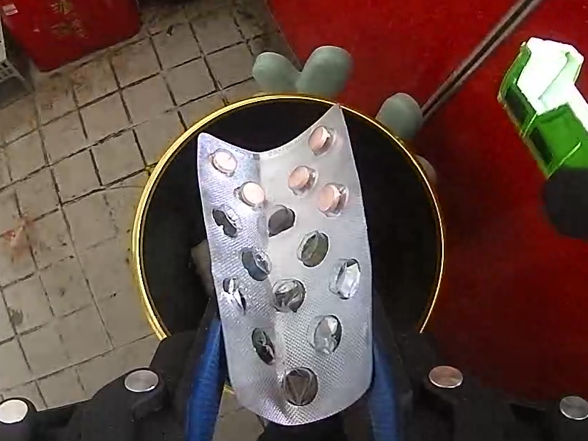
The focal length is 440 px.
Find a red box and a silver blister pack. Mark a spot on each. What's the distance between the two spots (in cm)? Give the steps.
Red box: at (82, 11), depth ≈ 74.1 cm
Silver blister pack: at (284, 217), depth ≈ 12.1 cm
Difference across the image ≈ 53.7 cm
Depth difference = 74.1 − 12.1 = 62.0 cm
Total distance = √(difference across the image² + depth difference²) = √(53.7² + 62.0²) = 82.0 cm
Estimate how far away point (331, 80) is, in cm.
43.7
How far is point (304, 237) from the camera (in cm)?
11.6
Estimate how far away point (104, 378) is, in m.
0.72
